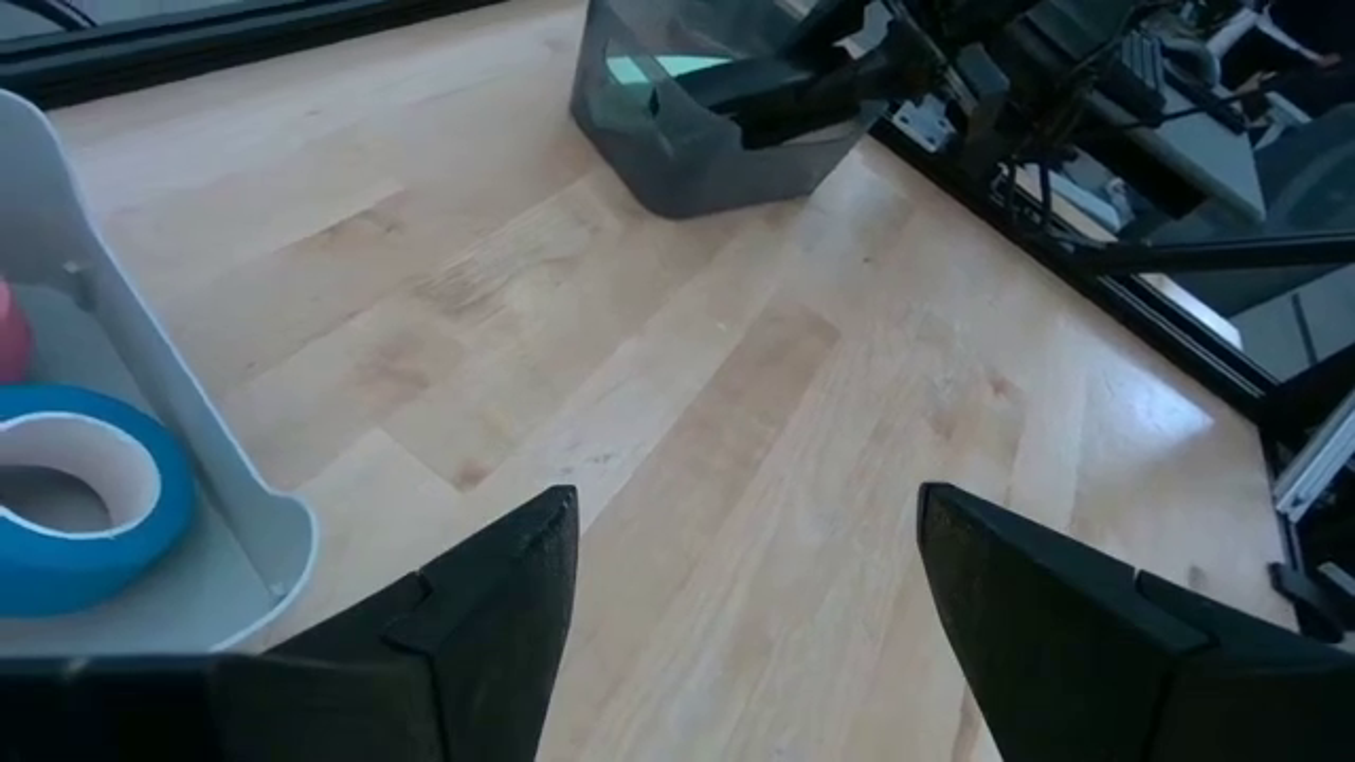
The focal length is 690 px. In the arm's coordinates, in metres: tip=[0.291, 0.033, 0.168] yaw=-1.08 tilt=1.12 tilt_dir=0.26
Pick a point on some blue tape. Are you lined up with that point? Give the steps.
Blue tape: pixel (87, 498)
Where the gripper would land if lowered vertically: (491, 751)
Offset right in the picture ≈ -0.142 m
Offset up in the picture ≈ 0.058 m
Picture right, in the arm's axes = (cos(yaw), sin(yaw)) = (cos(-1.08), sin(-1.08)) = (0.471, -0.882)
Picture up, in the arm's axes = (-sin(yaw), cos(yaw)) = (0.882, 0.471)
Move = offset right × picture right + offset up × picture up = -0.142 × (0.471, -0.882) + 0.058 × (0.882, 0.471) = (-0.016, 0.153) m
New position = tip + move = (0.291, 0.033) + (-0.016, 0.153) = (0.275, 0.186) m
Distance to move = √((-0.016)² + 0.153²) = 0.154 m
Lined up (within 0.02 m)? 0.154 ≥ 0.02, so no
